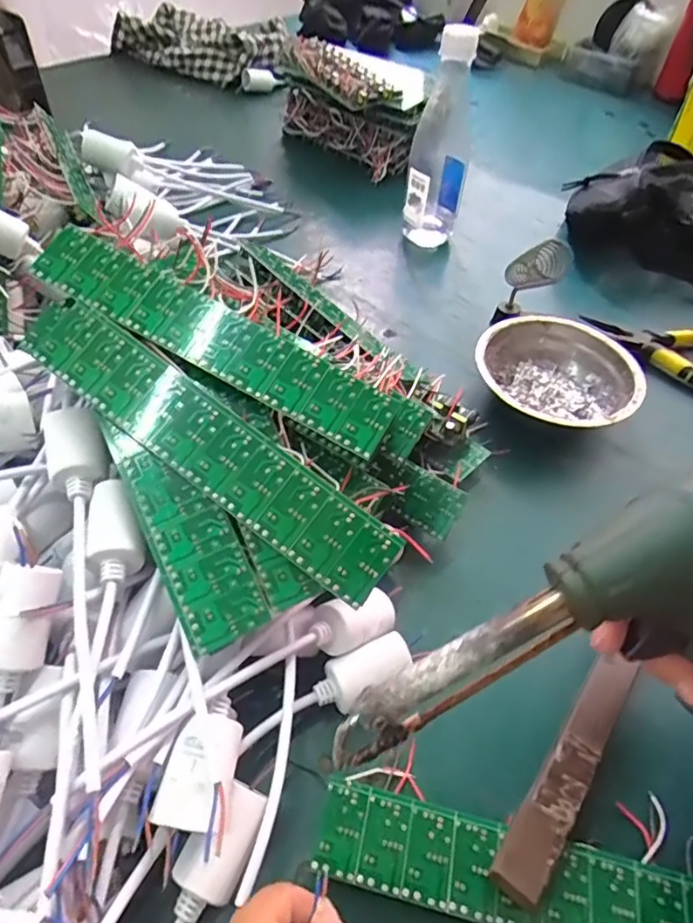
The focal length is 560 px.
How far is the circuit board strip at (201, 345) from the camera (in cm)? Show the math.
Edge pixels: (50, 244), (386, 432)
Physical span ≈ 19.9 cm
Span in the image = √((386 - 50)² + (432 - 244)²) = 385 px
Distance from the camera = focal length · physical span / span in the image = 560 · 19.9 / 385 = 28.9 cm
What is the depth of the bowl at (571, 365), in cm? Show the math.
Edge pixels: (477, 343), (644, 399)
Physical span ≈ 14.6 cm
Span in the image = √((644 - 477)² + (399 - 343)²) = 176 px
Distance from the camera = focal length · physical span / span in the image = 560 · 14.6 / 176 = 46.5 cm
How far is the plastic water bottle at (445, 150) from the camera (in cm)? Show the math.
Edge pixels: (468, 25), (420, 248)
Physical span ≈ 23.7 cm
Span in the image = √((468 - 420)² + (248 - 25)²) = 228 px
Distance from the camera = focal length · physical span / span in the image = 560 · 23.7 / 228 = 58.2 cm
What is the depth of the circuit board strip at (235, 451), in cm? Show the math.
Edge pixels: (38, 317), (380, 578)
Physical span ≈ 20.8 cm
Span in the image = √((380 - 38)² + (578 - 317)²) = 430 px
Distance from the camera = focal length · physical span / span in the image = 560 · 20.8 / 430 = 27.1 cm
